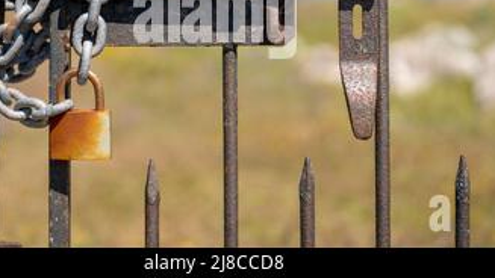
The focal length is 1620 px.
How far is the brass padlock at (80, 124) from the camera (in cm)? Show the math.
Edges: (75, 68), (75, 161)
Real span ≈ 5.9 cm
Span in the image = 161 - 68 = 93 px
Distance = focal length × real span / span in the image = 1620 × 5.9 / 93 = 102.8 cm
